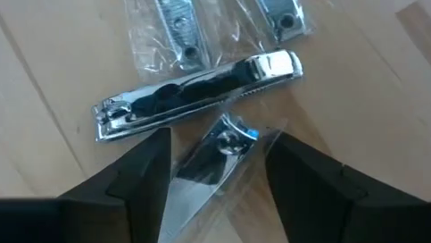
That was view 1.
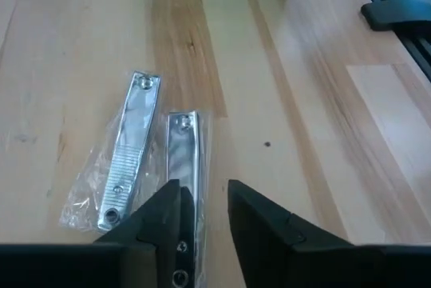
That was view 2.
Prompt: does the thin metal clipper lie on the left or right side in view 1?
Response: left

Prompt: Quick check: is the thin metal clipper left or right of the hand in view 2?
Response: left

